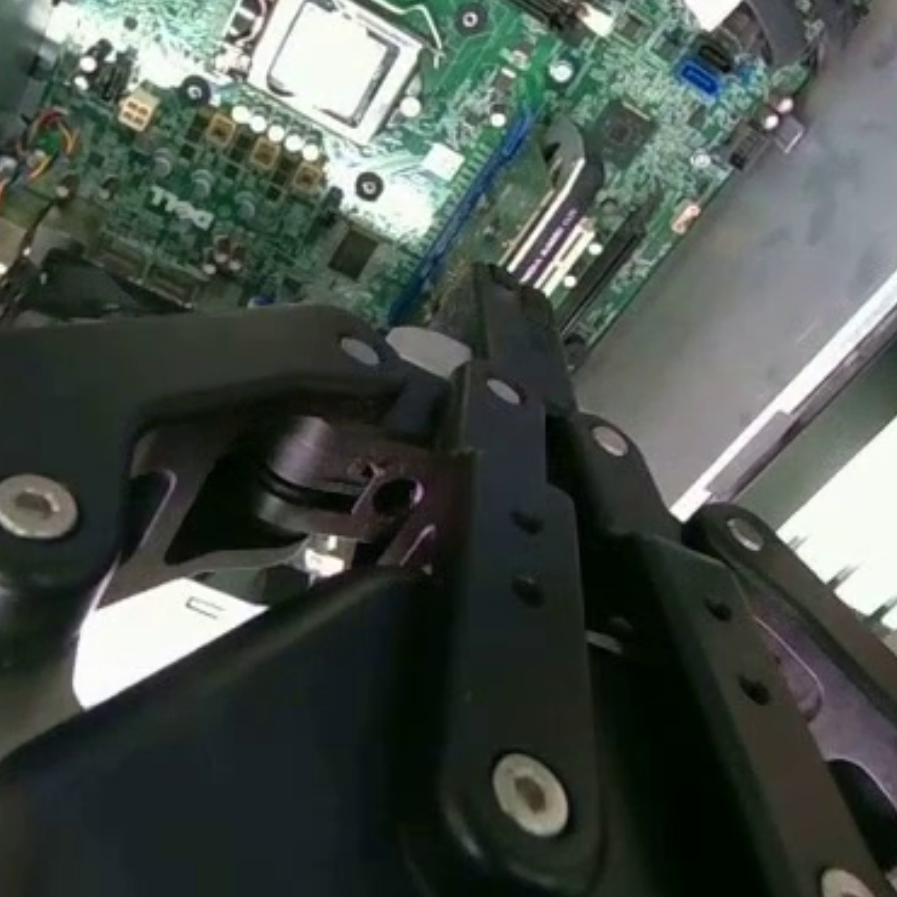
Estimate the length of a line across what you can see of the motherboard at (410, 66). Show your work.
Actual size: about 26.7 cm
Edges: (64, 28), (789, 109)
Apparent size = sqrt((789 - 64)^2 + (109 - 28)^2) = 730 px
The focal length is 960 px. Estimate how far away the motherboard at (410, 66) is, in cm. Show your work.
Distance from the camera = focal length * actual size / apparent size = 960 * 26.7 / 730 = 35.1 cm
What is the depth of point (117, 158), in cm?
37.4
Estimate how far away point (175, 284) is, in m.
0.404
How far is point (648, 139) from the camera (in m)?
0.368
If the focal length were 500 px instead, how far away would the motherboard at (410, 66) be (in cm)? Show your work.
Distance from the camera = focal length * actual size / apparent size = 500 * 26.7 / 730 = 18.3 cm
